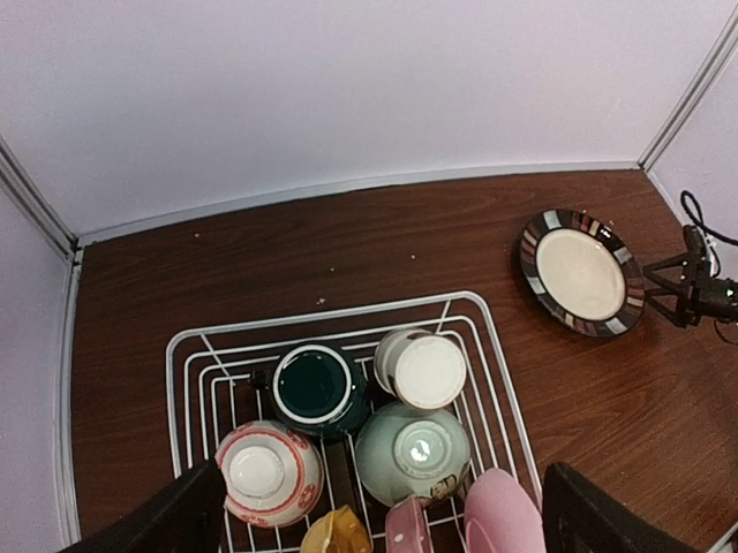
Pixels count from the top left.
What advance is still needed to bring the fingertips level with the white-red bowl seen at column 265, row 472? Give it in cm. Answer in JSON.
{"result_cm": 14.4}
Say whether the arm needs to shift left or right to align with the dark green cup seen at column 315, row 387. Answer in JSON.
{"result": "left"}
You're trying to reach the pale green bowl seen at column 413, row 452. Move left or right? Answer in JSON.
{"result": "right"}
How far must the arm move sideways so the gripper is aligned with the beige cup seen at column 422, row 369? Give it in cm. Answer in JSON. Use signs: + is right.
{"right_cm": 3.4}
